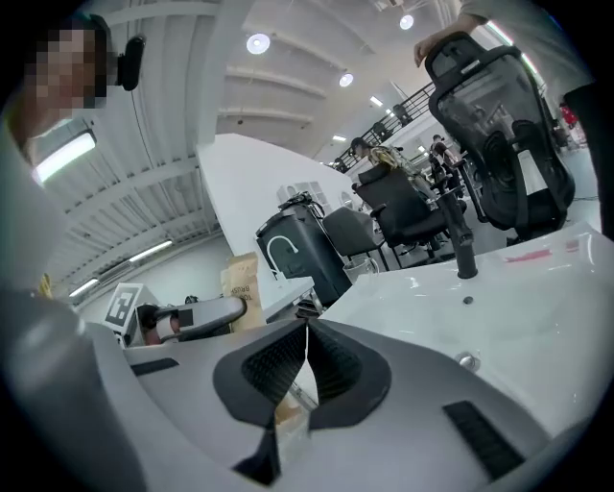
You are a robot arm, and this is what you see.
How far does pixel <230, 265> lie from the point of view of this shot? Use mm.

183mm

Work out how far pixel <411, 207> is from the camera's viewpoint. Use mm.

1074mm

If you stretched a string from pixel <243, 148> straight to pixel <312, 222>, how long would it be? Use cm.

241.1cm

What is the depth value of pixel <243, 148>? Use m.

2.379m

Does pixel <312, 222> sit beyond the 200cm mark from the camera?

No

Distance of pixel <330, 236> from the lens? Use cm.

129.4cm

